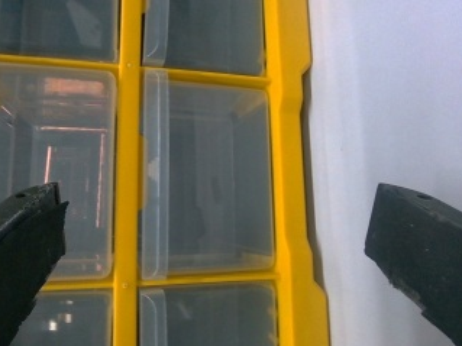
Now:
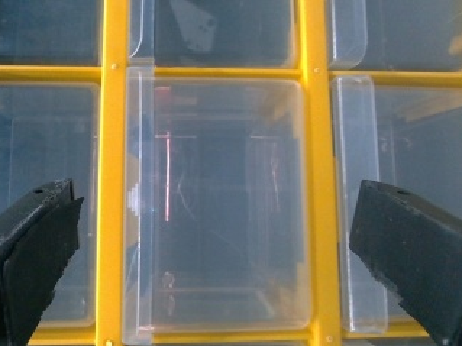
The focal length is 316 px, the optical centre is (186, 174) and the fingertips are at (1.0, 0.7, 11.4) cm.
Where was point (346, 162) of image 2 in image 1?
[147, 147]
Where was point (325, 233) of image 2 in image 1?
[126, 201]
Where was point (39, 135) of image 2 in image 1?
out of view
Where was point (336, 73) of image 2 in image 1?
[147, 68]
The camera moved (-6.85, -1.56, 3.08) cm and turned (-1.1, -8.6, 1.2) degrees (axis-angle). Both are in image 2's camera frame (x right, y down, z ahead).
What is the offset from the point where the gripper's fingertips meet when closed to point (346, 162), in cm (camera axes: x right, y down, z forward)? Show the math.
In image 1: (147, 147)
Lens distortion: small
Without the rotation = (147, 147) rotated by (1.1, 8.6, -1.2) degrees = (194, 141)
Parallax in x = 194 - 346 = -152 px
Pixels from centre = 194 - 186 = 8 px
Depth = (focal length * move right - pixels from centre * move ahead) / parallax = (316 * (-6.85) - 8 * 3.08) / (-152) = (-2164.6 - 24.64) / (-152) = -2189.24 / (-152) = 14.4 cm
Right of the camera = (x - centre x) * depth / focal length = (346 - 186) * 14.4 / 316 = 7.3 cm
Down from the camera = (y - centre y) * depth / focal length = (162 - 174) * 14.4 / 316 = -0.5 cm
From the fingertips = (right, down, depth) - fingertips = (7.3, -0.5, 14.4) - (1.0, 0.7, 11.4) = (6.3, -1.2, 3.0) cm
Between the fingers? no
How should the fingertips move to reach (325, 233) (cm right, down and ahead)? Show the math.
In image 1: (126, 201)
Lens distortion: small
Without the rotation = (126, 201) rotated by (1.1, 8.6, -1.2) degrees = (175, 195)
Parallax in x = 175 - 325 = -150 px
Pixels from centre = 175 - 186 = -11 px
Depth = (focal length * move right - pixels from centre * move ahead) / parallax = (316 * (-6.85) - (-11) * 3.08) / (-150) = (-2164.6 - (-33.88)) / (-150) = -2130.72 / (-150) = 14.2 cm
Right of the camera = (x - centre x) * depth / focal length = (325 - 186) * 14.2 / 316 = 6.2 cm
Down from the camera = (y - centre y) * depth / focal length = (233 - 174) * 14.2 / 316 = 2.7 cm
From the fingertips = (right, down, depth) - fingertips = (6.2, 2.7, 14.2) - (1.0, 0.7, 11.4) = (5.2, 2.0, 2.8) cm
Between the fingers? no
